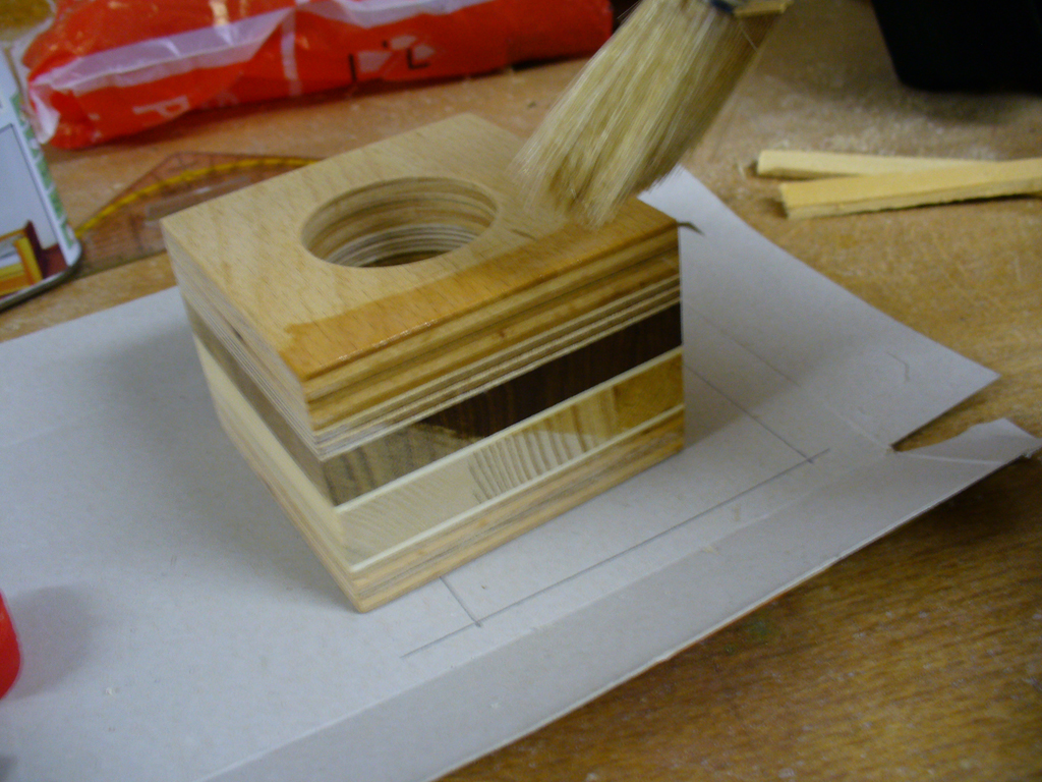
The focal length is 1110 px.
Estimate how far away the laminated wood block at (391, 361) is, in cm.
24.8
